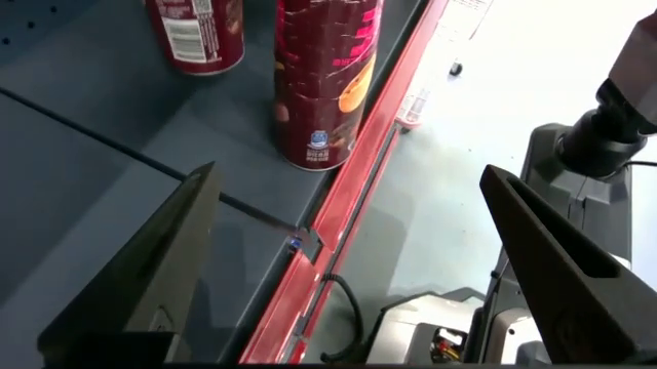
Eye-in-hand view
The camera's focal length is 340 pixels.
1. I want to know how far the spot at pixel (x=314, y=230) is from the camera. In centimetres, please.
I'd estimate 25.4 centimetres.
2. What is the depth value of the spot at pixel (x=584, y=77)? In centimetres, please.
The camera is 194.9 centimetres from the spot at pixel (x=584, y=77).
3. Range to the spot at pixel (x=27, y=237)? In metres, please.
The spot at pixel (x=27, y=237) sits about 0.227 metres away.
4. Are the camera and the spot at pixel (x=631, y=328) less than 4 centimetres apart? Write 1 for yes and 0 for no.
0
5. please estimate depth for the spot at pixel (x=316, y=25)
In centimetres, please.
Looks like 17.3 centimetres.
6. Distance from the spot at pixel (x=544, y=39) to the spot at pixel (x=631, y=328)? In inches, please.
99.5 inches
